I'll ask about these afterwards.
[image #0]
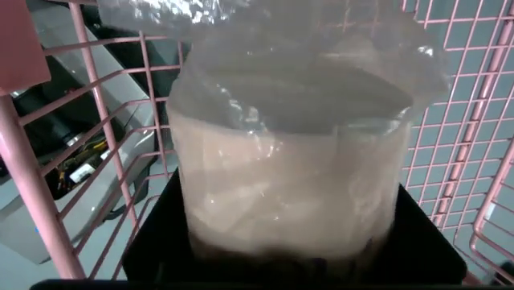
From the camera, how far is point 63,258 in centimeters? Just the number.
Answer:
11.4
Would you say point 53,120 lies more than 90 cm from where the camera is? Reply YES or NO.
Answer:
NO.
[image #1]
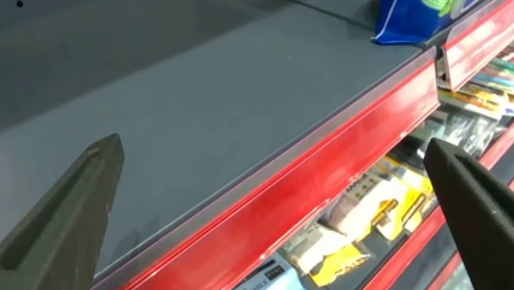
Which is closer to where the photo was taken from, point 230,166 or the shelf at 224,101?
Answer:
point 230,166
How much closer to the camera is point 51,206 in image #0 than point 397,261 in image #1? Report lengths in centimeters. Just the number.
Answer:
57.7
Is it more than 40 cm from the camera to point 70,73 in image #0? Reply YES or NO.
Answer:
YES.
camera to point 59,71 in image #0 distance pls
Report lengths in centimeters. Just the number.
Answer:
54.8
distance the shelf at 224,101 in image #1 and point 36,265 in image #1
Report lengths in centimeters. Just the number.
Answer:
20.3
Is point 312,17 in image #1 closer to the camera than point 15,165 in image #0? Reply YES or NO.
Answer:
NO.
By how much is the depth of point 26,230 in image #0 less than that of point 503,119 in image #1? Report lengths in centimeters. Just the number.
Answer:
25.5
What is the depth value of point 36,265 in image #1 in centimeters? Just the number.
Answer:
7.7
